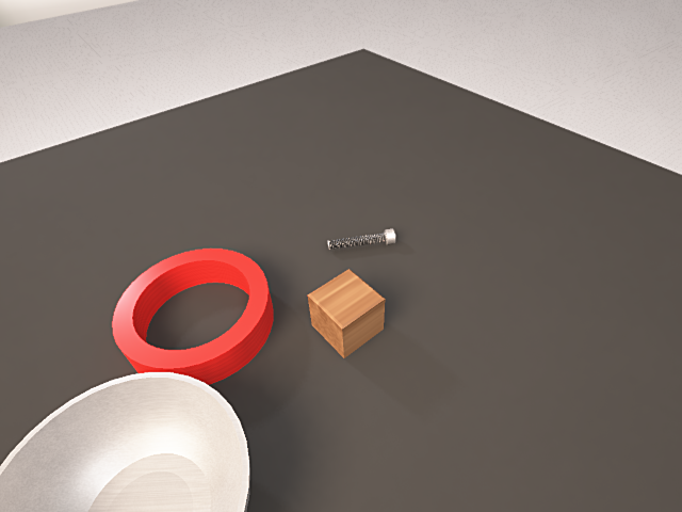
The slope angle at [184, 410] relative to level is 59 deg.
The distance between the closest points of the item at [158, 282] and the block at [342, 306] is 28 mm.
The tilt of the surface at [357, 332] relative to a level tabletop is 90 deg.
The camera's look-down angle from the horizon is 45 deg.
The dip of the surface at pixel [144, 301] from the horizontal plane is 89 deg.
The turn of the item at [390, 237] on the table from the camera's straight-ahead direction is 84 deg.
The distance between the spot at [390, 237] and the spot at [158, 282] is 176 mm.
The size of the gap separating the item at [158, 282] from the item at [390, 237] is 60 mm.
